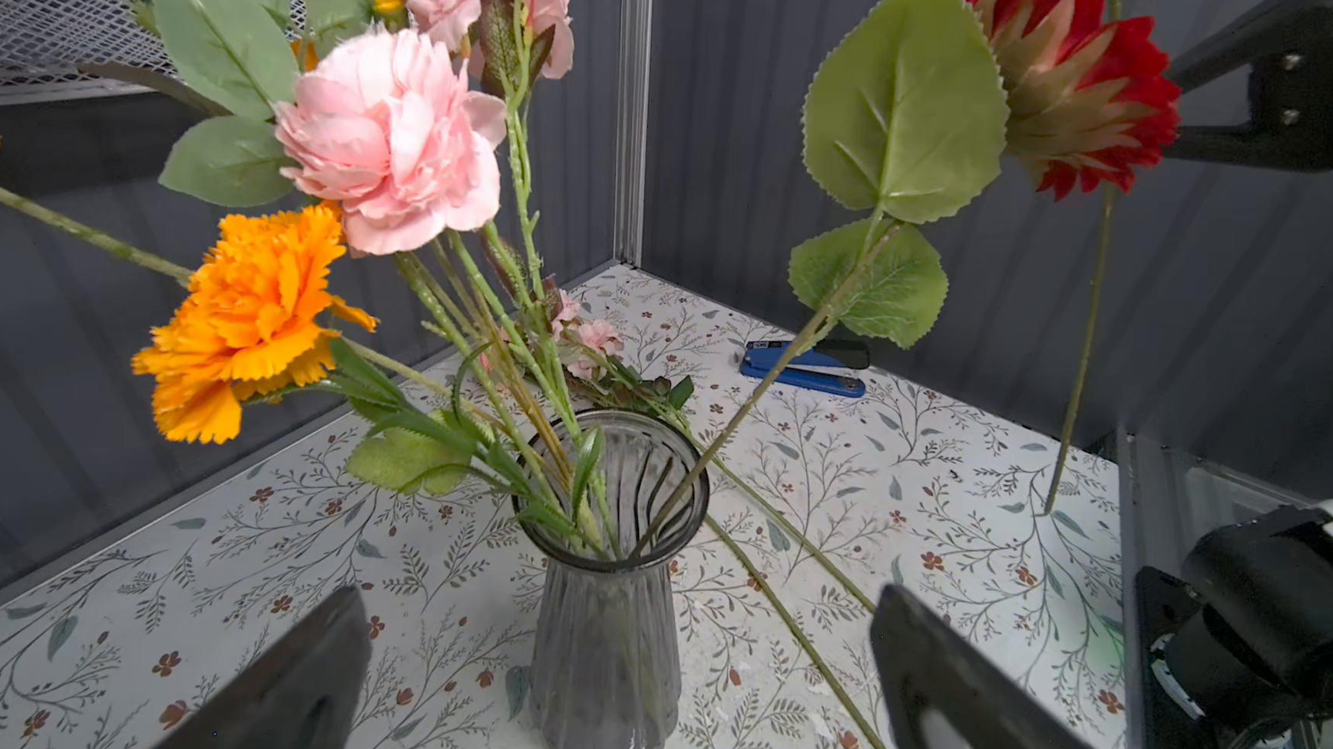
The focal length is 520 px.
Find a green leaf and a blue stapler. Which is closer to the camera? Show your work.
Green leaf: pixel (906, 99), depth ≈ 18.5 cm
Blue stapler: pixel (825, 367), depth ≈ 64.6 cm
Comparison: 18.5 < 64.6
Closer to the camera: green leaf
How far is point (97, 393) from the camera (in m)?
0.448
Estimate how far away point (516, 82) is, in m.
0.235
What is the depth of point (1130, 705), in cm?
37.1
